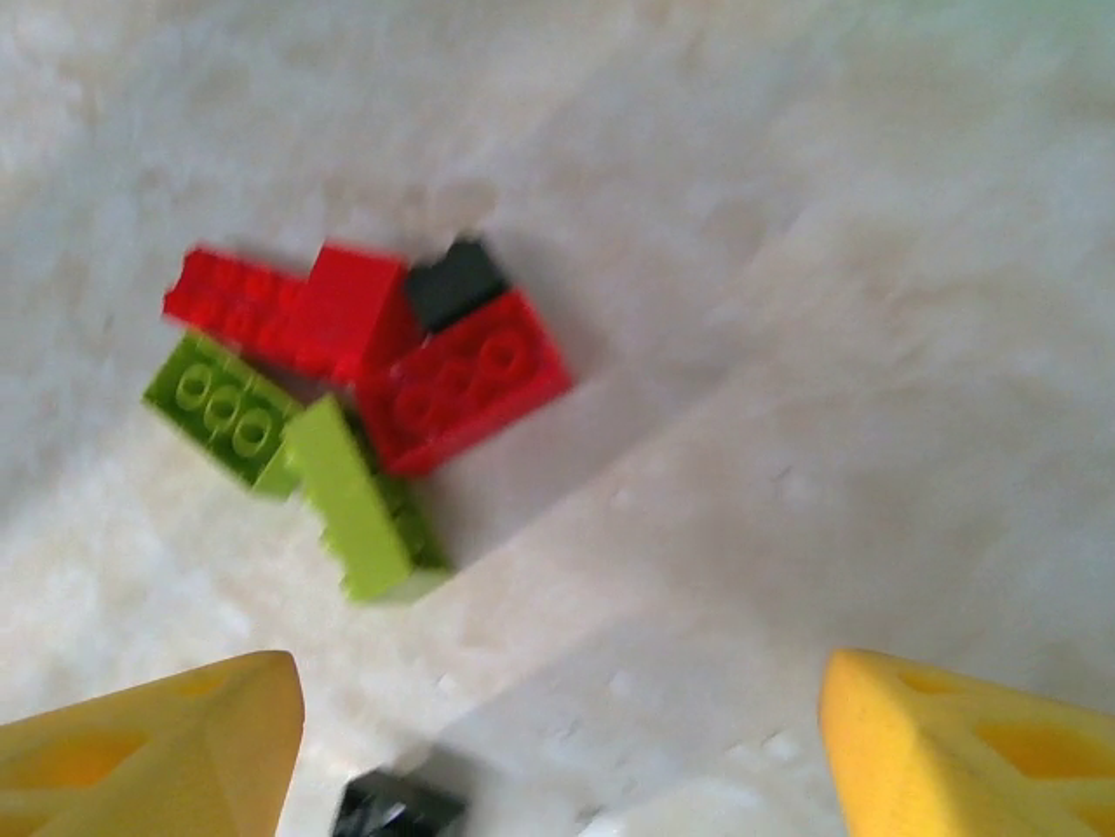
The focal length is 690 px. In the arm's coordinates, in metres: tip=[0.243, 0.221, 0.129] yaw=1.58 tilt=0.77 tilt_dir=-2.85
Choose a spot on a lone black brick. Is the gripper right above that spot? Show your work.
Lone black brick: at (398, 808)
Spot straight below the gripper: (664, 652)
Gap right in the picture ≈ -0.072 m
Gap up in the picture ≈ -0.040 m
Picture right, in the arm's axes = (cos(yaw), sin(yaw)) = (cos(1.58), sin(1.58)) = (-0.009, 1.000)
Picture up, in the arm's axes = (-sin(yaw), cos(yaw)) = (-1.000, -0.009)
Move = gap right × picture right + gap up × picture up = -0.072 × (-0.009, 1.000) + (-0.040) × (-1.000, -0.009) = (0.041, -0.072) m
Target = tip + move = (0.243, 0.221) + (0.041, -0.072) = (0.284, 0.149) m
Distance to move = √(0.041² + (-0.072)²) = 0.083 m
Lined up (within 0.02 m)? 0.083 ≥ 0.02, so no
